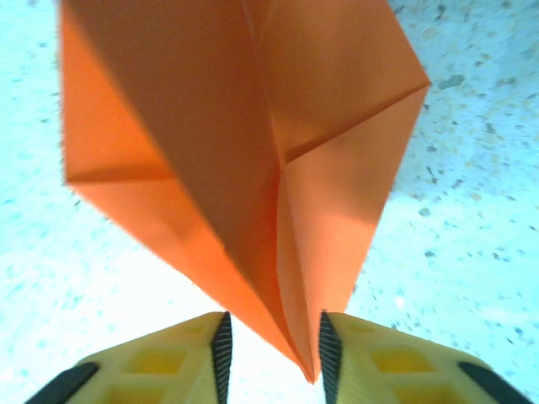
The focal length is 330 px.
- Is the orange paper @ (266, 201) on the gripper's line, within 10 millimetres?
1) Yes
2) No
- 2
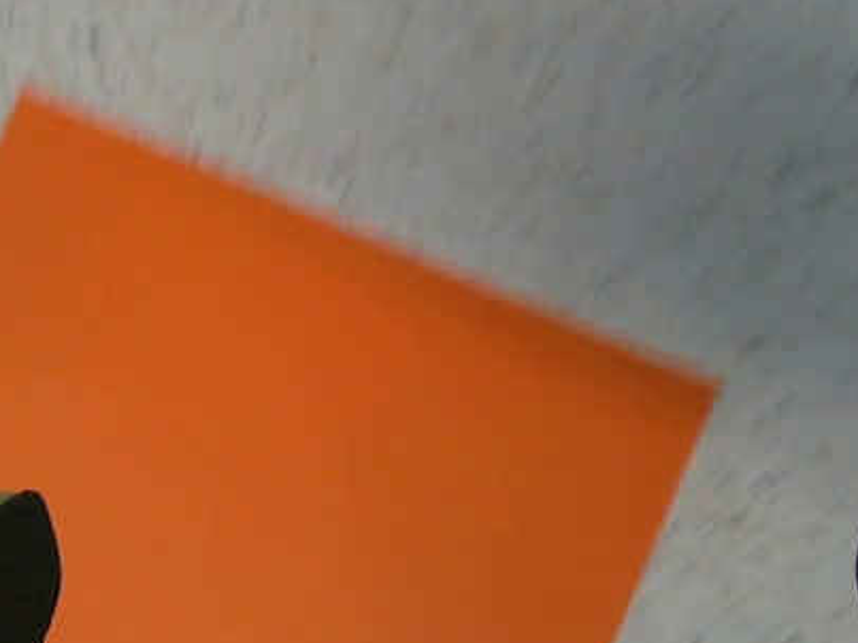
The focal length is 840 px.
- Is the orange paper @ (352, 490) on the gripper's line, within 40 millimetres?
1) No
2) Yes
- 1
